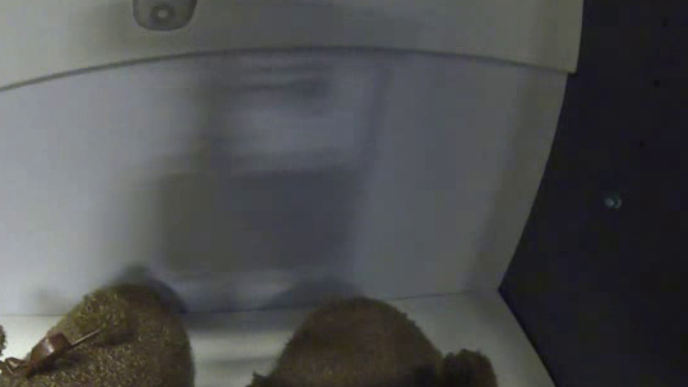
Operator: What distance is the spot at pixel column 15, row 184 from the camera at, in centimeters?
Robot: 15.5 cm
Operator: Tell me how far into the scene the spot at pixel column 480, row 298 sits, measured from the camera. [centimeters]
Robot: 24.3 cm
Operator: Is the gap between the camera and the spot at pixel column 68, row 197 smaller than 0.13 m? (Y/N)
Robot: N
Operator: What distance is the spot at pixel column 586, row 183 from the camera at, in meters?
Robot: 0.176 m
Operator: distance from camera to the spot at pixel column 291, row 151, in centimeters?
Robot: 17.8 cm
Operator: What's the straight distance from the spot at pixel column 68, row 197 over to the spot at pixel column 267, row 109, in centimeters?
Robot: 10.4 cm
